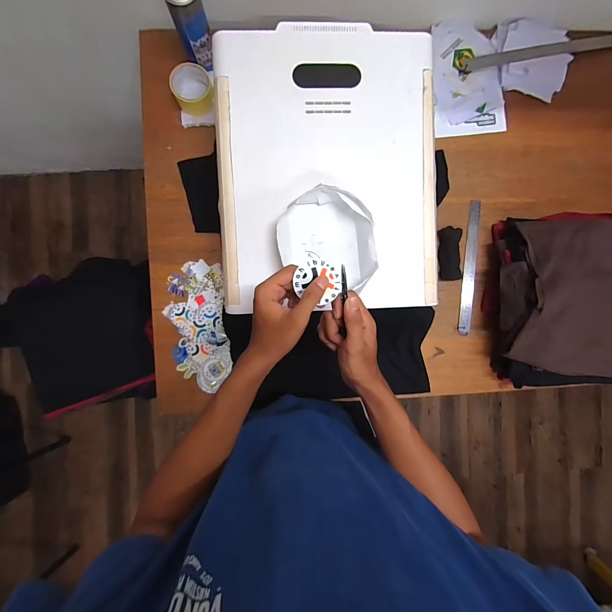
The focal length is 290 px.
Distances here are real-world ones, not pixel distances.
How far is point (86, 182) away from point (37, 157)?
0.288 metres

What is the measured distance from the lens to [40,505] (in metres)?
1.435

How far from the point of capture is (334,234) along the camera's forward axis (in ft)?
1.739

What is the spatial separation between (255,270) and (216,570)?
0.414 m

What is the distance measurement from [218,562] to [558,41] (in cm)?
118.6

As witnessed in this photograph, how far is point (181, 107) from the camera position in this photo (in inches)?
26.52

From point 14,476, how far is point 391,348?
1837 millimetres

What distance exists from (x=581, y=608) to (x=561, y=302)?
512 mm

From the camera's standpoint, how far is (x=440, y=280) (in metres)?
0.712

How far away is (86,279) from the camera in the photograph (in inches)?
39.04

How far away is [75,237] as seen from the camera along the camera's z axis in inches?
57.24

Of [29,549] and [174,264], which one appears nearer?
[174,264]

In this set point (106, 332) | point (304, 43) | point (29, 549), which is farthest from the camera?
point (29, 549)

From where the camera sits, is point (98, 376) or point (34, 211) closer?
point (98, 376)

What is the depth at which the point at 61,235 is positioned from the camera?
56.90 inches

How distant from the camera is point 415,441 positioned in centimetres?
38.3

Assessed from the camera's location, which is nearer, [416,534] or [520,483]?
[416,534]

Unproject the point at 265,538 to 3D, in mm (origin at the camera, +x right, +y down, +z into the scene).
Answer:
(-37, 209, 262)

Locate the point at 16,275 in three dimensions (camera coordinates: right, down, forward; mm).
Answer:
(-1443, -150, 1446)

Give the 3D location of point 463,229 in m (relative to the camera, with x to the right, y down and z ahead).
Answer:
(0.384, -0.187, 0.711)

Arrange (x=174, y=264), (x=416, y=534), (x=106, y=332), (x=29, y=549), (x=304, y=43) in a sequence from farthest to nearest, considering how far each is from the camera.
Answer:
(x=29, y=549), (x=106, y=332), (x=174, y=264), (x=304, y=43), (x=416, y=534)

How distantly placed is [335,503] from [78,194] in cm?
180.2

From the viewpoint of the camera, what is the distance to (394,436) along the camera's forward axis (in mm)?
389
